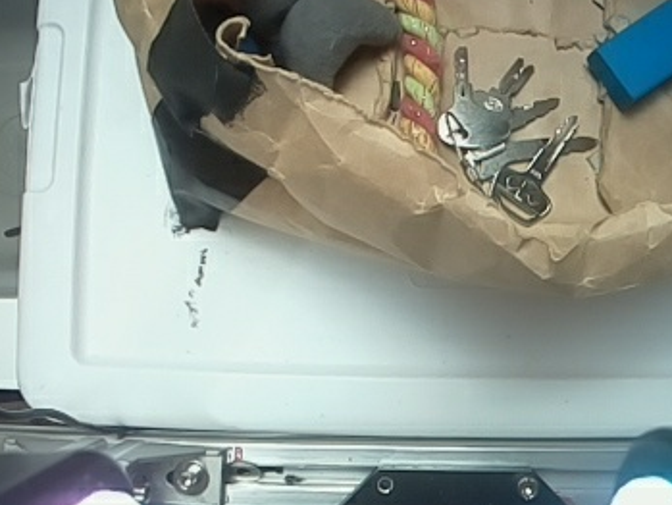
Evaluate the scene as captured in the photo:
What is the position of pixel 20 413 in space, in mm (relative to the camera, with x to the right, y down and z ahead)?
(-152, 77, 302)

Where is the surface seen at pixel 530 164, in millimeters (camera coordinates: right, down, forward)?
(89, -40, 290)

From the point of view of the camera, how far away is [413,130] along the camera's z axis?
0.278 meters

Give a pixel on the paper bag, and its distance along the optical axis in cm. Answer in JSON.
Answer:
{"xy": [351, 172], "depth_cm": 18.4}

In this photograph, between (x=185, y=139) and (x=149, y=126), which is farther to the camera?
(x=149, y=126)

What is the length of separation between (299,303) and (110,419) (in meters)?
0.102

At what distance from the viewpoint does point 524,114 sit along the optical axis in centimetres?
29.3

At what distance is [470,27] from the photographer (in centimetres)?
30.0

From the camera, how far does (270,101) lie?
18.9 cm

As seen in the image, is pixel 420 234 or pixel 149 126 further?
pixel 149 126

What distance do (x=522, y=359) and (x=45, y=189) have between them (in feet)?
0.776

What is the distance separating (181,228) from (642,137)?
0.217 m

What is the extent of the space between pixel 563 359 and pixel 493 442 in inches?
1.89

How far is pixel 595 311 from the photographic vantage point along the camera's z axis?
0.917 ft

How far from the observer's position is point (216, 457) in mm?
282

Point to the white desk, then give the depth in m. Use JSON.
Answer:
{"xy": [445, 334], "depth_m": 0.283}

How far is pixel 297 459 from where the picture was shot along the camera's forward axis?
28.2 cm

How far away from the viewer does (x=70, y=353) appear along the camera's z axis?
29.4 centimetres
